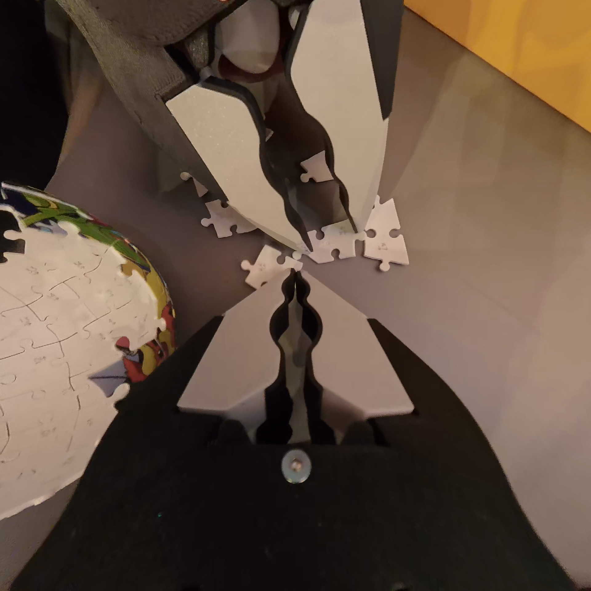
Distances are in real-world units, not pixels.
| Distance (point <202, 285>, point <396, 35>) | 6 inches. |
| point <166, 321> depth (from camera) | 5 inches. |
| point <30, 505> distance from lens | 4 inches. |
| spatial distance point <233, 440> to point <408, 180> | 6 inches. |
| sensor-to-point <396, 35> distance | 3 inches. |
